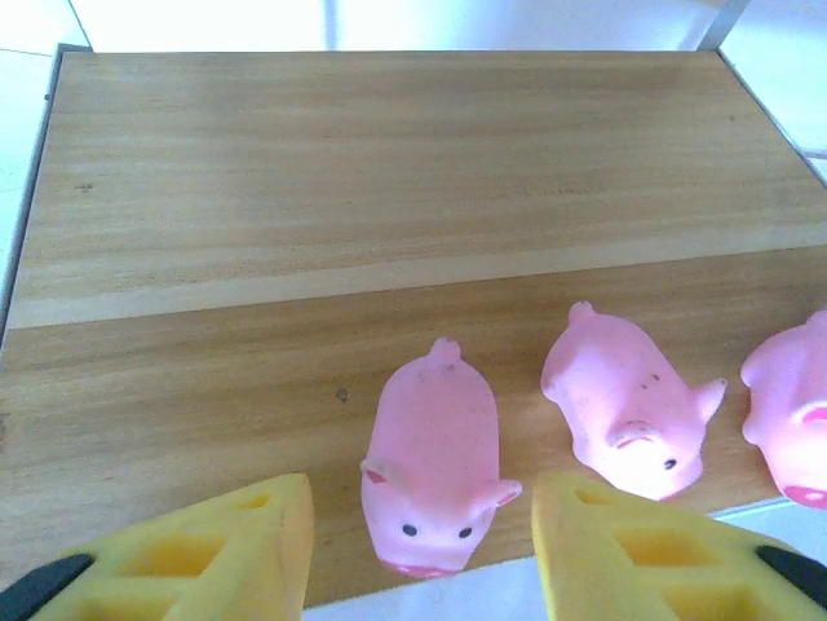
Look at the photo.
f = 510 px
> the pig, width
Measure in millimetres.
31mm
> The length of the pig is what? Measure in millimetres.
46mm
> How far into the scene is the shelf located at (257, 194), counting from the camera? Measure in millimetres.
165mm
